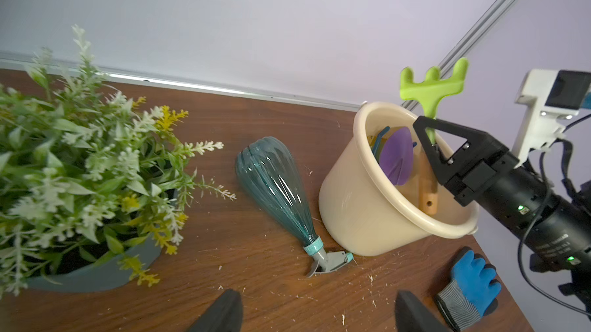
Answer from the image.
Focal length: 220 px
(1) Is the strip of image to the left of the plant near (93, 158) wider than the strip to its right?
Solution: No
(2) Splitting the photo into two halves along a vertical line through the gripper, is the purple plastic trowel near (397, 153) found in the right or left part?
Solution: Right
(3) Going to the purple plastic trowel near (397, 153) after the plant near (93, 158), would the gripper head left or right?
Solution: Right
